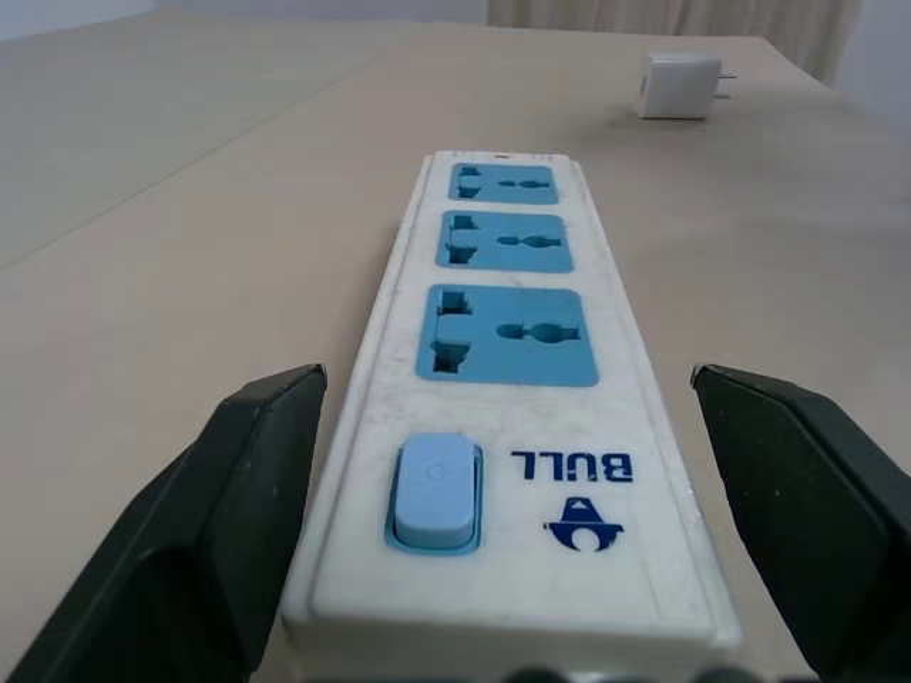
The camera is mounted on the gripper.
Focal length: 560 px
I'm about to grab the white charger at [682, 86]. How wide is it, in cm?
Roughly 4.7 cm.
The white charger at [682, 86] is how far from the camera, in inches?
About 13.5 in from the camera.
